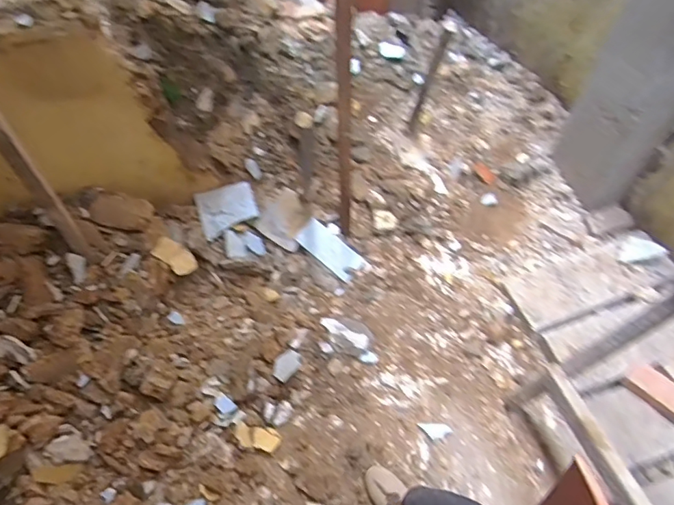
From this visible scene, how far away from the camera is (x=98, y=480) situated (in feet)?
4.661

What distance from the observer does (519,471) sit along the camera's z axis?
1.479 m

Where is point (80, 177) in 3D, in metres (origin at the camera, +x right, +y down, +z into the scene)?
(-0.854, -0.249, 1.625)

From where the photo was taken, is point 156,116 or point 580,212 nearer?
point 156,116

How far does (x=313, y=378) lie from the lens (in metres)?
1.607

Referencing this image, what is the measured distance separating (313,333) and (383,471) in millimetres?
488

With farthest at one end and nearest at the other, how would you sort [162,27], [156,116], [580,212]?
[580,212] > [162,27] > [156,116]

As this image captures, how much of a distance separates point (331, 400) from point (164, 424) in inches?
20.29

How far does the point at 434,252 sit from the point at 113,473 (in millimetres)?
1319

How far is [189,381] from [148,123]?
0.835 m

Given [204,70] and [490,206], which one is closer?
[204,70]

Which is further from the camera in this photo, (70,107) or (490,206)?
(490,206)

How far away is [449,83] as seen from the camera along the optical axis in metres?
2.386

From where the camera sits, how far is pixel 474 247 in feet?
6.372

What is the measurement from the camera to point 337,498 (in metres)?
1.413

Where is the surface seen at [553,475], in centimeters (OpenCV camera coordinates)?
(65.1, 66.9, 147.2)

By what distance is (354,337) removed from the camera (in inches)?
66.12

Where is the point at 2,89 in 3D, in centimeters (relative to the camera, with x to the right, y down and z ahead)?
(-90.3, -44.0, 131.7)

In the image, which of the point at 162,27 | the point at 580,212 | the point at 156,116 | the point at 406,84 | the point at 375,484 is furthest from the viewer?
the point at 406,84

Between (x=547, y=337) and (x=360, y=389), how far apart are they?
655mm

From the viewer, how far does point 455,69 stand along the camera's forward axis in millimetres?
2392

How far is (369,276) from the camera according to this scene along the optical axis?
180.9cm

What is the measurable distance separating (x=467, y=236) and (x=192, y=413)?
1.219m
